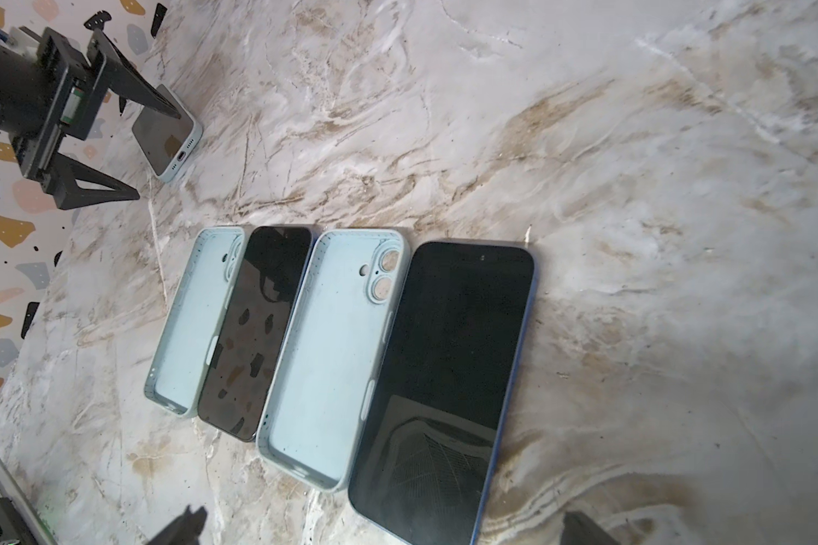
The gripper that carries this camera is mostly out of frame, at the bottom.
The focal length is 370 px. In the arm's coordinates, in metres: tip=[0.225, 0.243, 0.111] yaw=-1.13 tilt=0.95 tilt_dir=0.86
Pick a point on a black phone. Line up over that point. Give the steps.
Black phone: pixel (426, 452)
Where the gripper would land: (475, 507)
Error right in the picture: about -0.022 m
Error up in the picture: about 0.023 m
Picture right, in the arm's axes = (cos(yaw), sin(yaw)) = (cos(-1.13), sin(-1.13)) = (0.427, -0.904)
Picture up, in the arm's axes = (-sin(yaw), cos(yaw)) = (0.904, 0.427)
Move = error right * picture right + error up * picture up = -0.022 * (0.427, -0.904) + 0.023 * (0.904, 0.427) = (0.011, 0.030) m
Target = tip + move = (0.225, 0.243) + (0.011, 0.030) = (0.236, 0.273) m
Distance to move = sqrt(0.011^2 + 0.030^2) = 0.032 m
Lined up before the move (within 0.02 m)? 0.032 >= 0.02, so no
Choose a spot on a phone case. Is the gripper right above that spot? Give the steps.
Phone case: pixel (320, 392)
Where the gripper would land: (475, 507)
Error right in the picture: about -0.094 m
Error up in the picture: about 0.059 m
Picture right, in the arm's axes = (cos(yaw), sin(yaw)) = (cos(-1.13), sin(-1.13)) = (0.427, -0.904)
Picture up, in the arm's axes = (-sin(yaw), cos(yaw)) = (0.904, 0.427)
Move = error right * picture right + error up * picture up = -0.094 * (0.427, -0.904) + 0.059 * (0.904, 0.427) = (0.013, 0.110) m
Target = tip + move = (0.225, 0.243) + (0.013, 0.110) = (0.238, 0.353) m
Distance to move = sqrt(0.013^2 + 0.110^2) = 0.111 m
Lined up (within 0.02 m)? 0.111 >= 0.02, so no
